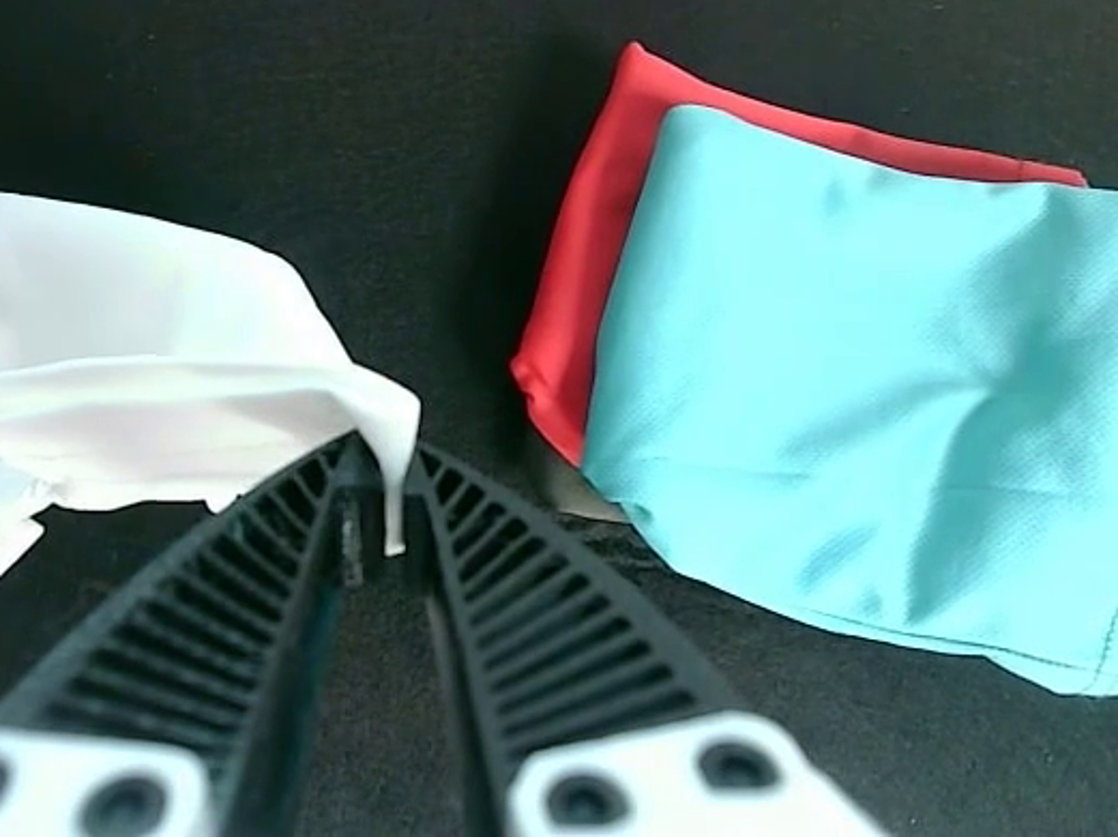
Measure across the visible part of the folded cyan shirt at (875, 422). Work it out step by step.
True size ≈ 12.7 cm
Opposite edges: (832, 630), (927, 178)
Size in pixels = √((927 - 832)² + (630 - 178)²) = 462 px
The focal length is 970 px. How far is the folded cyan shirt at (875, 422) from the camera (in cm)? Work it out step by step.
Depth = focal length × true size / size in pixels = 970 × 12.7 / 462 = 26.7 cm
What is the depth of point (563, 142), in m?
0.358
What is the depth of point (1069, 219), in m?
0.269
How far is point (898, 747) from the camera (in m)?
0.322
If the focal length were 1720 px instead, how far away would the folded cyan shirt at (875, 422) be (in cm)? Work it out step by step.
Depth = focal length × true size / size in pixels = 1720 × 12.7 / 462 = 47.3 cm
